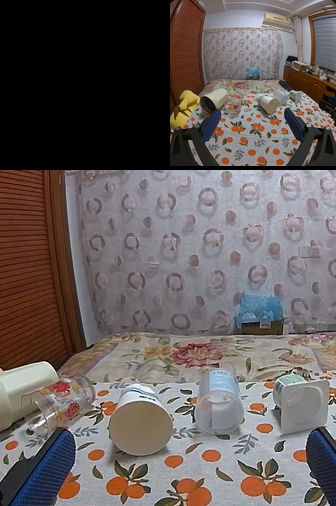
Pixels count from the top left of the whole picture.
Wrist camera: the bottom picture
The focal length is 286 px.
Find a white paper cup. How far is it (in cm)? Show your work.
Location: (139, 419)
Opposite edges: (115, 409), (171, 436)
Apparent span = √((171 - 115)² + (436 - 409)²) = 62 px
True span ≈ 7.0 cm
Distance from the camera = focal length × true span / apparent span = 286 × 7.0 / 62 = 32.3 cm
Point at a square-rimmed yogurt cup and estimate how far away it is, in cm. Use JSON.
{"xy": [301, 403], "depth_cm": 31.5}
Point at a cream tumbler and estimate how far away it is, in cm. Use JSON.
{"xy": [16, 394], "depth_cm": 36.9}
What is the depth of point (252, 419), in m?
0.363
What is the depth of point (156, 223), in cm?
210.0
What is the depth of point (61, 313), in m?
1.411
